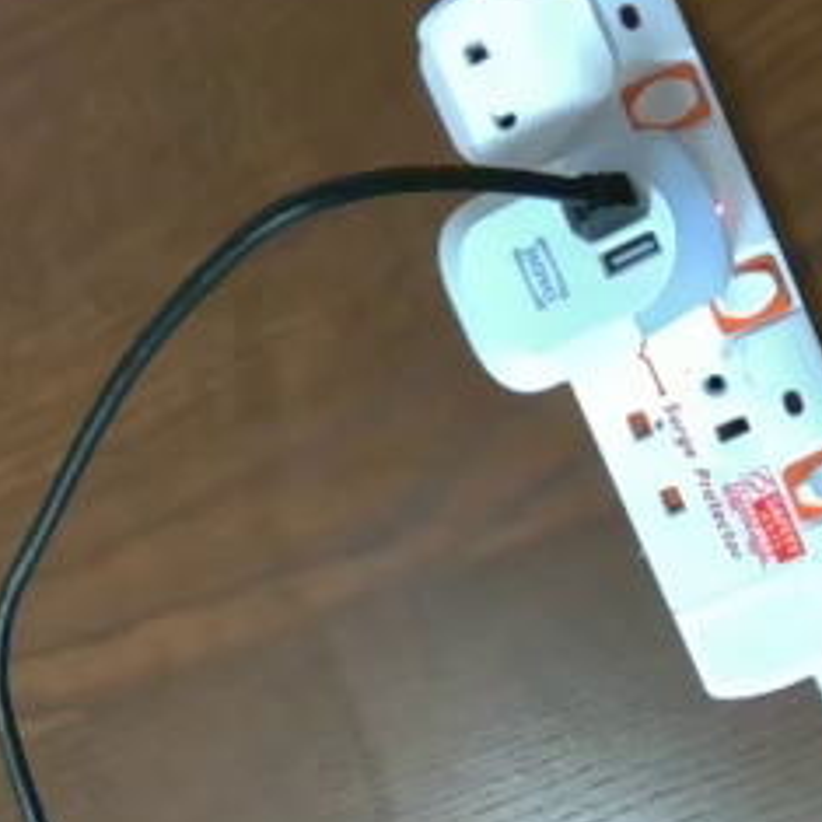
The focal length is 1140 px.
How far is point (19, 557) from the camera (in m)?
0.35
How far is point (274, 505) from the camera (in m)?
0.36
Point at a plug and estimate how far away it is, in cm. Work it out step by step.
Position in the image: (568, 274)
Opposite edges: (463, 321), (714, 204)
Apparent span = √((714 − 463)² + (321 − 204)²) = 277 px
True span ≈ 6.6 cm
Distance = focal length × true span / apparent span = 1140 × 6.6 / 277 = 27.2 cm
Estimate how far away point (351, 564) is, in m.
0.36
